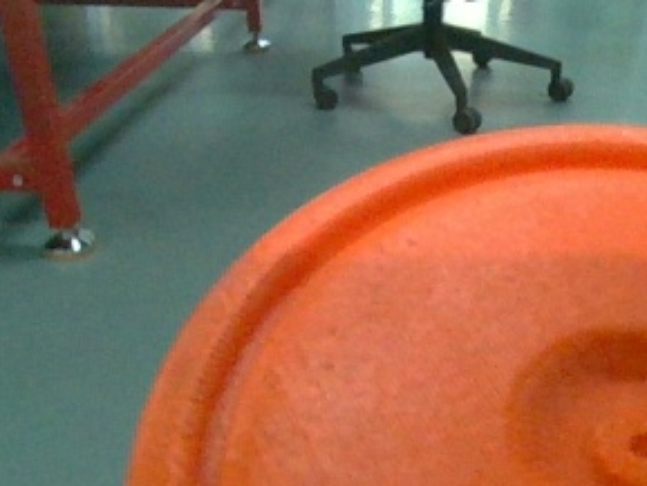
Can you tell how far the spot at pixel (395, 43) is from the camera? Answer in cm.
Along the camera's viewing axis, the spot at pixel (395, 43) is 224.8 centimeters out.
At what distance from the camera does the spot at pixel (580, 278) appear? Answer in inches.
In this image, the depth of the spot at pixel (580, 278) is roughly 3.1 inches.
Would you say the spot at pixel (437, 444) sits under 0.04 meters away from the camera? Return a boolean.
False
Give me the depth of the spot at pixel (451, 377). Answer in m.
From the lens, the spot at pixel (451, 377) is about 0.074 meters away.
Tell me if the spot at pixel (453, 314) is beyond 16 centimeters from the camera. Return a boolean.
False
